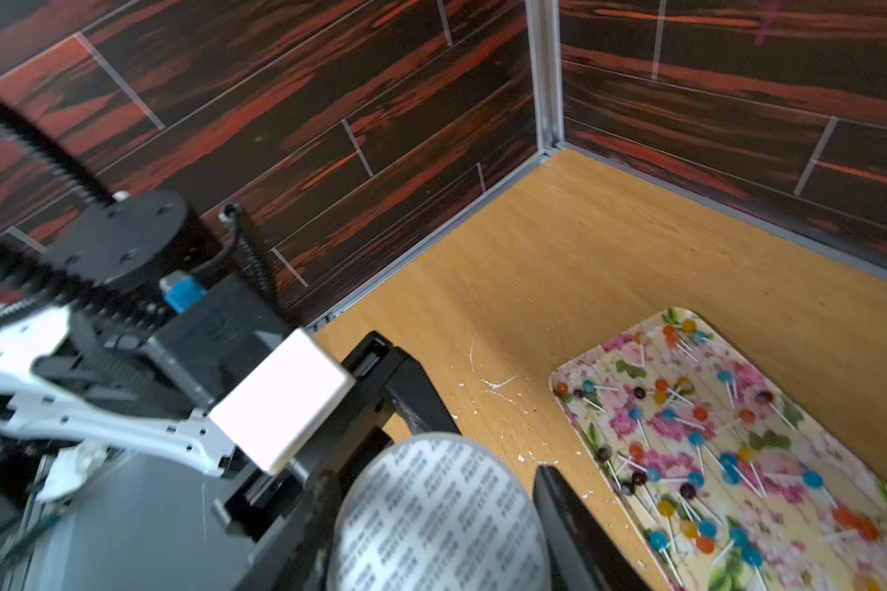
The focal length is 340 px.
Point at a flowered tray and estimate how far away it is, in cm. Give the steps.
Pixel: (791, 512)
Opposite edges: (643, 535), (819, 424)
Size in the image = √((819 - 643)² + (535 - 424)²) = 208 px
Physical size ≈ 21.4 cm
Depth = focal length · physical size / size in the image = 340 · 21.4 / 208 = 35.0 cm
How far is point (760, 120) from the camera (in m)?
0.455
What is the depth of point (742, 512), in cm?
34.0
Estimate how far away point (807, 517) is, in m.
0.324
